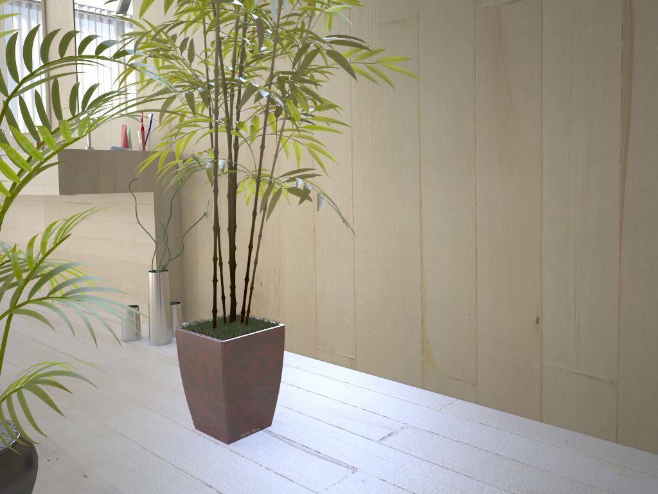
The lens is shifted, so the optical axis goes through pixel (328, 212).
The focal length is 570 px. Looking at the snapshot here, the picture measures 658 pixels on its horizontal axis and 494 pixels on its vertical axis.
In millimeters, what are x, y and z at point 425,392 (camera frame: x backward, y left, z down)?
(-1699, -289, 535)

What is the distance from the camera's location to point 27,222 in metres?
3.47

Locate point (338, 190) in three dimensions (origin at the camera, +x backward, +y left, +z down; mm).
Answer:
(-1914, -31, -74)

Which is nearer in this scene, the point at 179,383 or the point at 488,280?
the point at 488,280

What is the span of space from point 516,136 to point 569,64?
21 centimetres

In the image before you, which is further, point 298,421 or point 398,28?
point 398,28

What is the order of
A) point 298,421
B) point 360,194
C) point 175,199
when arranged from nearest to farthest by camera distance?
point 298,421
point 360,194
point 175,199

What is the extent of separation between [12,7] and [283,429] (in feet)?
11.7

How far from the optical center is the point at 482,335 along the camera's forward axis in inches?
62.2

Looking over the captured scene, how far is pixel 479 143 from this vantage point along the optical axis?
61.2 inches

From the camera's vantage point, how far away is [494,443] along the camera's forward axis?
4.47 ft

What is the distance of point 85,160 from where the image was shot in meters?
2.24

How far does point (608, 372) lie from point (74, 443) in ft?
4.30

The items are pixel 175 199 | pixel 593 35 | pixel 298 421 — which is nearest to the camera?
pixel 593 35

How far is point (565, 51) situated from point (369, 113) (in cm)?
62

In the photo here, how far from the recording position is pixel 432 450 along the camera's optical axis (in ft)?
4.38

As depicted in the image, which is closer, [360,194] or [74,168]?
[360,194]

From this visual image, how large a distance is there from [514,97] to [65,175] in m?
1.66

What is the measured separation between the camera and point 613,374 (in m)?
1.35

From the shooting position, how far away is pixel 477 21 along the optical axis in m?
1.54

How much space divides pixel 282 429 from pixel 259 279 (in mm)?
833

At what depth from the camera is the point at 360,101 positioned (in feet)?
5.99

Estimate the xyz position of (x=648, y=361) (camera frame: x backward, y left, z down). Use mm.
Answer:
(-1300, -729, 340)
